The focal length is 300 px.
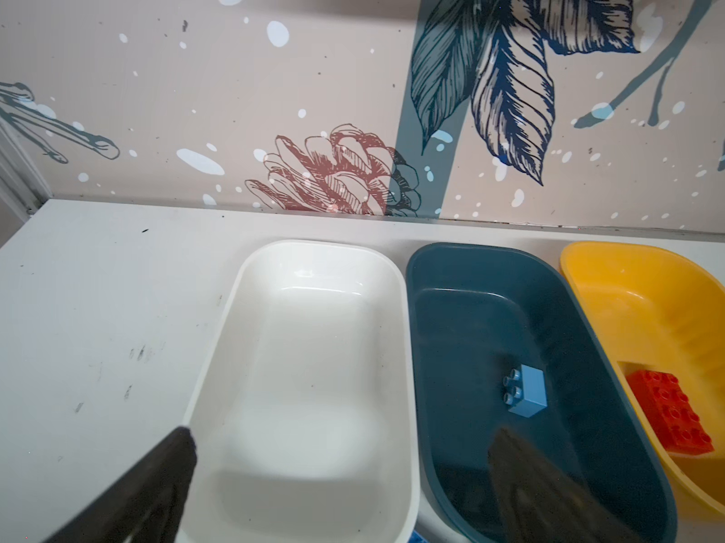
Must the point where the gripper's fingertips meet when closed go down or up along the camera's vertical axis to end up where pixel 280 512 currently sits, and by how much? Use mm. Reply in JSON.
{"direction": "down", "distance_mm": 124}

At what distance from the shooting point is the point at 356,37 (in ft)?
1.104

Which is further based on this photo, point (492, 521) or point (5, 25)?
point (5, 25)

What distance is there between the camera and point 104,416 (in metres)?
0.258

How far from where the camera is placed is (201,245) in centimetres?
39.1

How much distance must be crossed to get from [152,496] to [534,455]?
0.314 ft

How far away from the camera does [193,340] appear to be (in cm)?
31.0

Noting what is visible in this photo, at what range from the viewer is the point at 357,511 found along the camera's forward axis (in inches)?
9.46

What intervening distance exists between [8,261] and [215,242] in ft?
0.805

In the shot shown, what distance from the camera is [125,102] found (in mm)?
365

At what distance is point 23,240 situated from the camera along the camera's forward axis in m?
0.363

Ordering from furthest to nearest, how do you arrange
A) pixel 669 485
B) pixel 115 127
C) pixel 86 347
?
pixel 115 127 > pixel 86 347 > pixel 669 485

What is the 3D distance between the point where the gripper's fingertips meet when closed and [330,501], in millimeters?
190

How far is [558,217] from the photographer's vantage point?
1.680 feet

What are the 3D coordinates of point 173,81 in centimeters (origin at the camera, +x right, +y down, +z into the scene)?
(-23.2, -21.8, 35.2)

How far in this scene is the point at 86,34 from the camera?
31.3 centimetres

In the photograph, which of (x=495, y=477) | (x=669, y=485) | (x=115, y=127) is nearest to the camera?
(x=495, y=477)

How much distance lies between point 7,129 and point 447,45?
584mm

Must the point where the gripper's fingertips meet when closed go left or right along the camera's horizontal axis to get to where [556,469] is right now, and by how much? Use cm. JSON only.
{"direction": "right", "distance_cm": 5.4}

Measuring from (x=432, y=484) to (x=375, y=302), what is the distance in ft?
0.582

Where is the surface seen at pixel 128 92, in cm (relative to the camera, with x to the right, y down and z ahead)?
(-29.5, -21.0, 35.6)

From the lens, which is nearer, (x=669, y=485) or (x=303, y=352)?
(x=669, y=485)

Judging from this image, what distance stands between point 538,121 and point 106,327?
1.852ft

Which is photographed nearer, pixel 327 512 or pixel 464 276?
pixel 327 512

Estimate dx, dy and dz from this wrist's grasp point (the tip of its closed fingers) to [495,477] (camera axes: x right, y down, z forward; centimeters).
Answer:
(4.7, 0.8, 0.1)

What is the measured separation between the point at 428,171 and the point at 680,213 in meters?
0.410

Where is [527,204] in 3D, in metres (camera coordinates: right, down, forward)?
(0.253, -0.098, 0.494)
